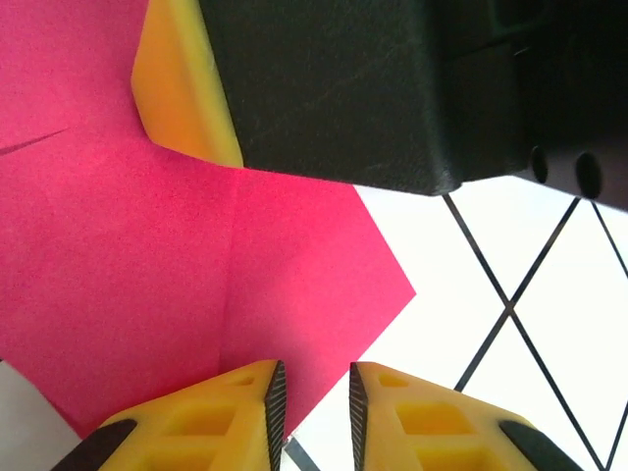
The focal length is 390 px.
<question>I'd like the distance from the camera to point (119, 426). Use millimetres. Digits only.</question>
<answer>62</answer>
<question>Range to the sheet seen at (147, 255)? Use millimetres. Digits only.</question>
<answer>91</answer>
<question>Does point (222, 61) sit beyond the 100 mm mark from the camera?</question>
<answer>no</answer>
<question>Are the camera and point (107, 134) separated by more than 60 mm?</question>
<answer>yes</answer>
<question>Note to self: check how much farther point (618, 286) is from the camera than point (391, 31). Use millimetres. Digits only.</question>
<answer>161</answer>
<question>What distance is point (418, 357) from the camera at? Use millimetres. Digits only.</question>
<answer>130</answer>
<question>Give the depth of point (16, 122) relative to the camera. Use millimetres. Digits only.</question>
<answer>81</answer>
<question>If I drew a straight line from the sheet seen at (147, 255) to point (391, 31), how long would it be? Use millimetres. Digits only.</question>
<answer>70</answer>
